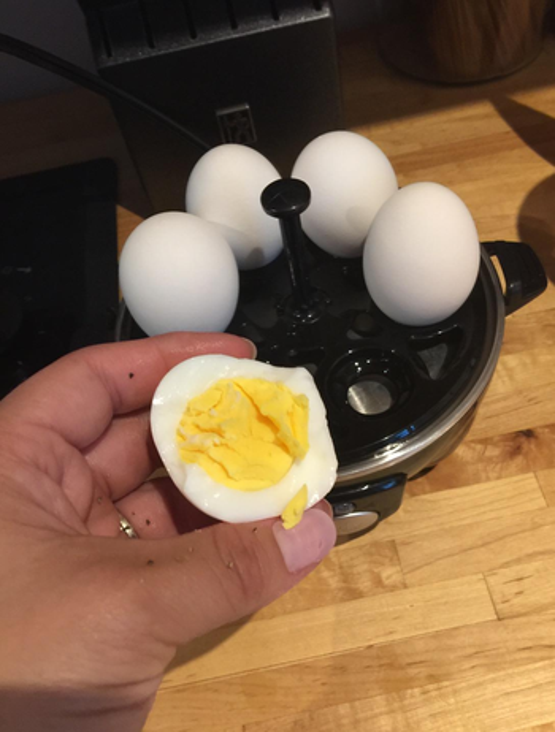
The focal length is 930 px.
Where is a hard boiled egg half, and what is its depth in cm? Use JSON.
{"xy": [244, 438], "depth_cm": 23.4}
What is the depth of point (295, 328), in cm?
27.1
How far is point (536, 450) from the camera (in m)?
0.29
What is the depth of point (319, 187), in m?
0.27
